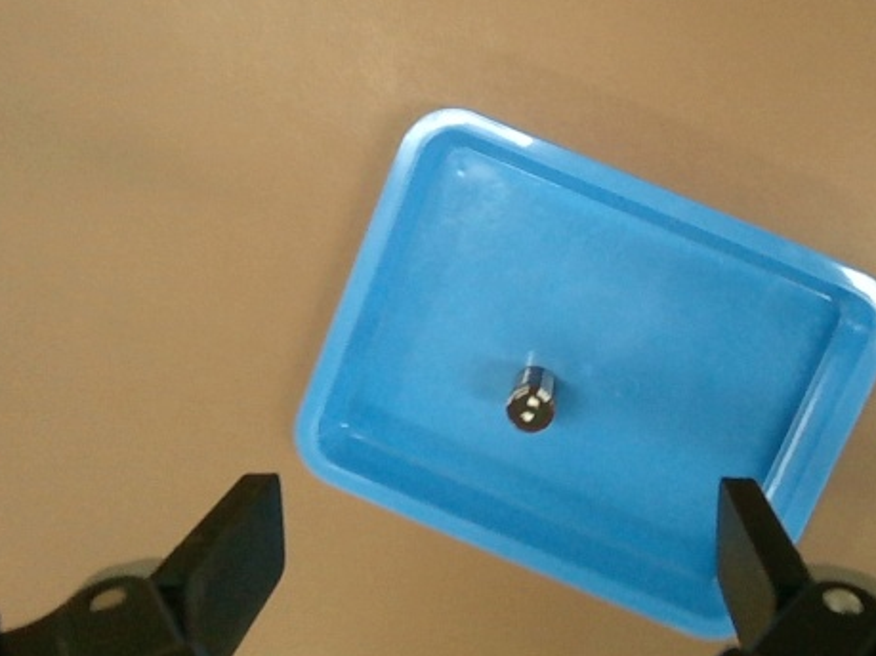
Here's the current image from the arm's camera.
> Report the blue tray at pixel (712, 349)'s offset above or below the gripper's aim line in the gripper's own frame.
down: 1.6 inches
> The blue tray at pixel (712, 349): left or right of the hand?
right
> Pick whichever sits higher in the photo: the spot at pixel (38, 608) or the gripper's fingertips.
the gripper's fingertips
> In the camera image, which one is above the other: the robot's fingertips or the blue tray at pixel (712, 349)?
the blue tray at pixel (712, 349)
